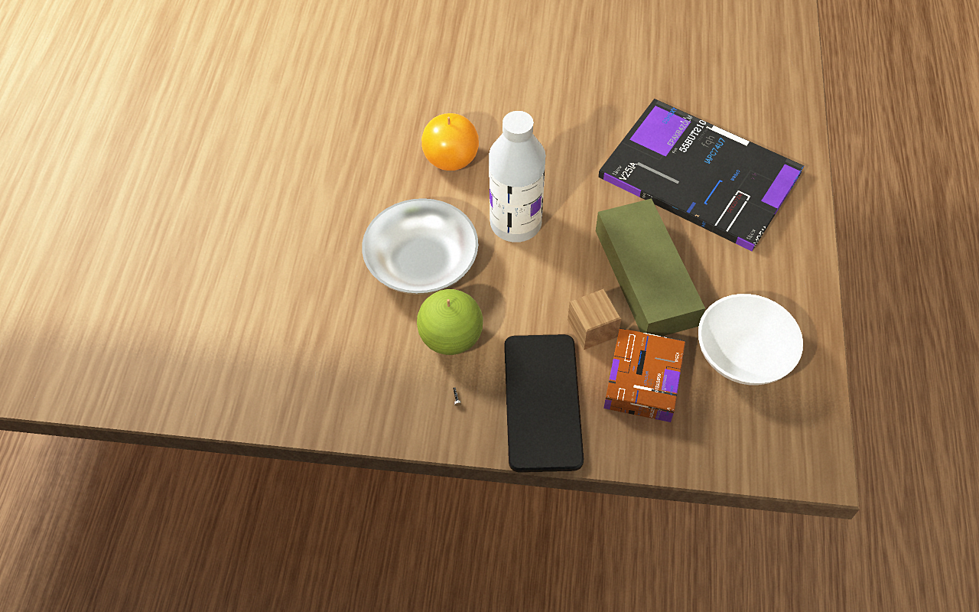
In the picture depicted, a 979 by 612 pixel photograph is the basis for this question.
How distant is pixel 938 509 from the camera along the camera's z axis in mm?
1587

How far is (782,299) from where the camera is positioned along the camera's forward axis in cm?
106.9

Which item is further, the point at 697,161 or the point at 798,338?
the point at 697,161

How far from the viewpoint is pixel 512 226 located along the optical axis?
1.089m

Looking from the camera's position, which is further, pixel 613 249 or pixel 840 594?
pixel 840 594

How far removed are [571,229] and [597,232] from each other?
0.030 m

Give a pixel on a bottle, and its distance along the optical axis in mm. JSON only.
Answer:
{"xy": [516, 180], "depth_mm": 1022}

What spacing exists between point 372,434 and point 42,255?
0.433 metres

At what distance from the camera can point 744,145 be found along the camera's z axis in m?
1.167

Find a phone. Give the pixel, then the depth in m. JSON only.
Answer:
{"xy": [542, 404], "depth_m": 0.997}

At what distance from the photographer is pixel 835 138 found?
1.998 metres

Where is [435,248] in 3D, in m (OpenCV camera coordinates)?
(-0.059, -0.063, 1.104)

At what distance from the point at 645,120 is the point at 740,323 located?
11.27 inches

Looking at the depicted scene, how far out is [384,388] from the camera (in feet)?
3.337

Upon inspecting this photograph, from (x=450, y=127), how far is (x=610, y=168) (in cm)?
18.8

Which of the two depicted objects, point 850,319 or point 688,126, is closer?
point 688,126

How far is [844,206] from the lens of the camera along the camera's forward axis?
1.907 m

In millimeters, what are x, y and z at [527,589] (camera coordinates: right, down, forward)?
(57, 426, 1526)

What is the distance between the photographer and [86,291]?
108.3 cm
